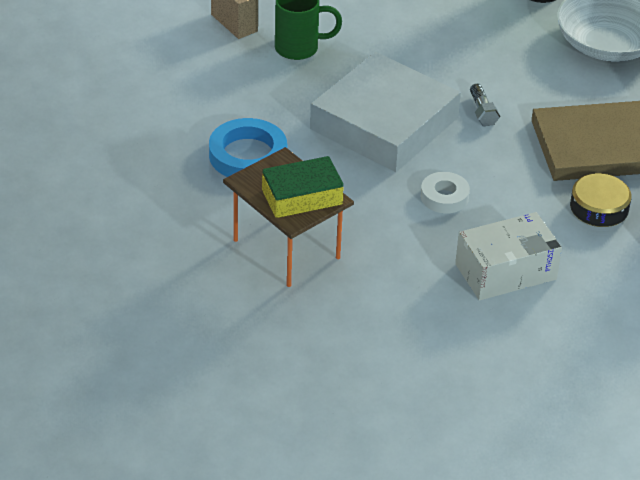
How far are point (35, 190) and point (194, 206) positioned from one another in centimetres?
23.2

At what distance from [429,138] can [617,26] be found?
43.6cm

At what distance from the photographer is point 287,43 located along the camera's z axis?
9.769 feet

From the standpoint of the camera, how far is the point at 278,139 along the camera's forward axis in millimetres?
2814

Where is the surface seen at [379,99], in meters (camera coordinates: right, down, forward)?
(0.089, -0.210, 2.849)

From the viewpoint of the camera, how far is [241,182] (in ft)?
8.56

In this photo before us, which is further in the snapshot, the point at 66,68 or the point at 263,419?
the point at 66,68

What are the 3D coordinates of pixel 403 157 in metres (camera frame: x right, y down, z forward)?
(0.123, -0.121, 2.803)

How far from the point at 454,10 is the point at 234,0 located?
371 millimetres

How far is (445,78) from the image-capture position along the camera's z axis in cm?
297.2

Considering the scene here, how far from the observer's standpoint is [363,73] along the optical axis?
9.494 ft

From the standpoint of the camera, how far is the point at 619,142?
283.1cm

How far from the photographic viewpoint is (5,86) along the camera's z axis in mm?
2925

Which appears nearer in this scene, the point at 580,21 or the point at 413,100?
the point at 413,100

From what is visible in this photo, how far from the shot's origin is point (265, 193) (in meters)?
2.58

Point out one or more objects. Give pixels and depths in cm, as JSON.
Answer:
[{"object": "bolt", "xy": [484, 107], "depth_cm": 287.2}]

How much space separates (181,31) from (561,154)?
65.6 cm

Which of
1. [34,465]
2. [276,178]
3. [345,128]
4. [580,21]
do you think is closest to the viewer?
[34,465]
